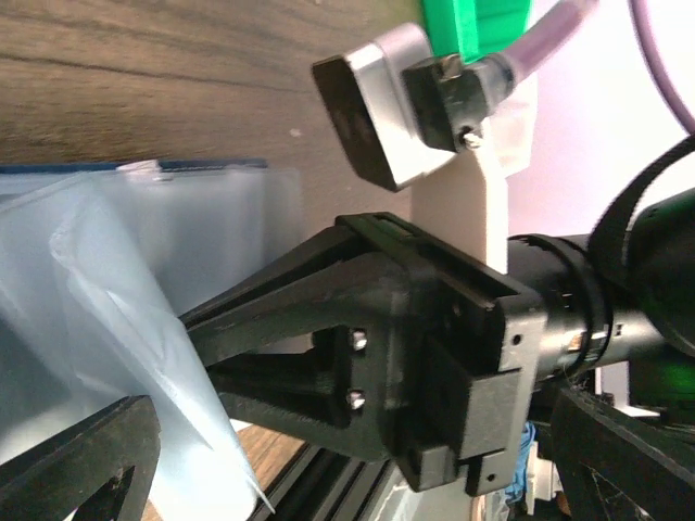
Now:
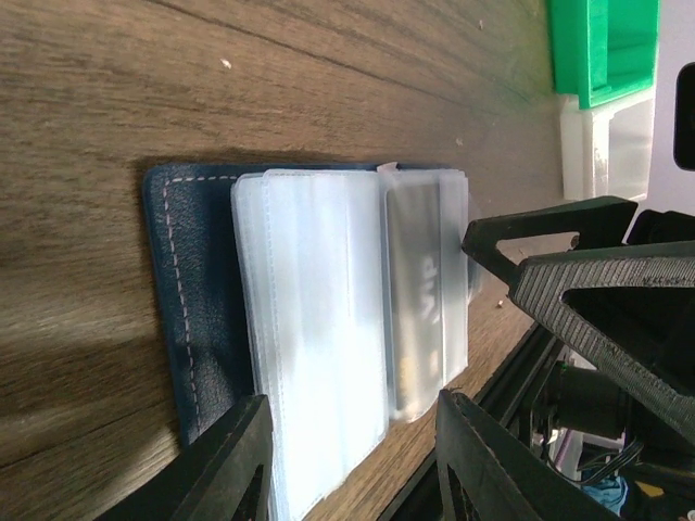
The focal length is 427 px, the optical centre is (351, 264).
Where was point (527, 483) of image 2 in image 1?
on the gripper
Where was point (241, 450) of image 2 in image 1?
on the gripper
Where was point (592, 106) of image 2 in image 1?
hidden
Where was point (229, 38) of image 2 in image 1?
out of view
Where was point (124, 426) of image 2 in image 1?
out of view
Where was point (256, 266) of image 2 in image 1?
out of view
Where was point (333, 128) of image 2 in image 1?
[77, 145]
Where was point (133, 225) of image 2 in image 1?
out of view
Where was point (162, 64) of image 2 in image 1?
out of view
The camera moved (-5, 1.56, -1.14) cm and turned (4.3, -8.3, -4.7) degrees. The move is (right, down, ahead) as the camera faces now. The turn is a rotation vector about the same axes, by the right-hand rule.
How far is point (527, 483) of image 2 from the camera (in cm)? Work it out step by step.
In image 1: it moves with the camera, so can't triangulate
Depth ≈ 5.6 cm
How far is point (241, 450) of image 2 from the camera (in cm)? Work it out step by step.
In image 1: it moves with the camera, so can't triangulate
Depth ≈ 7.2 cm
